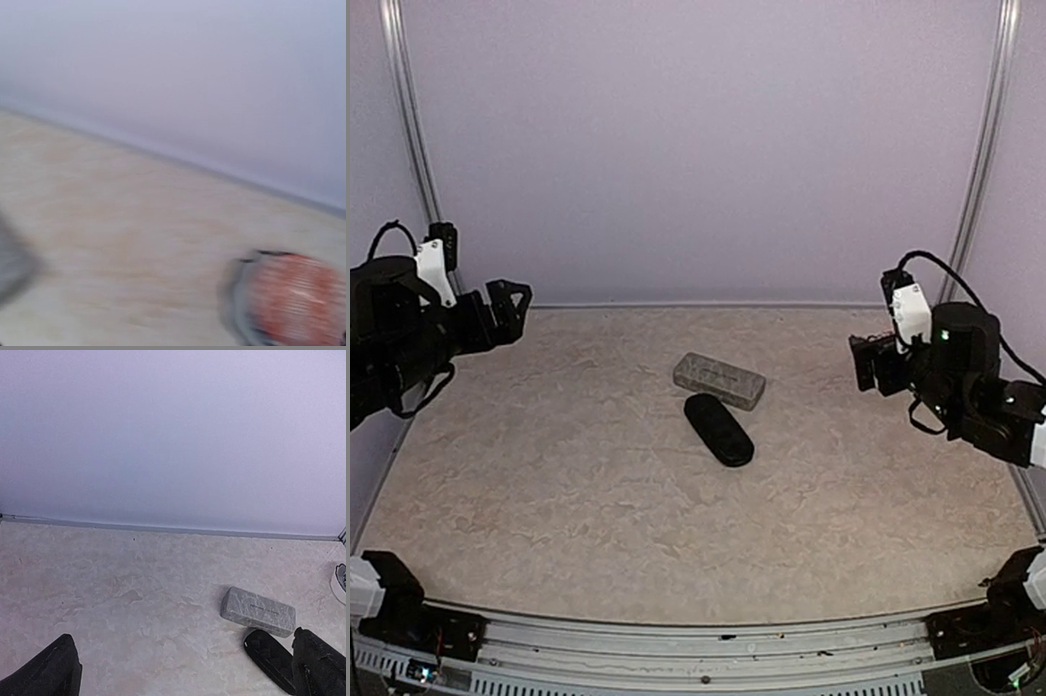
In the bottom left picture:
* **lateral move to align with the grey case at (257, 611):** 6 in to the right
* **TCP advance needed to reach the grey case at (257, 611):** 11 in
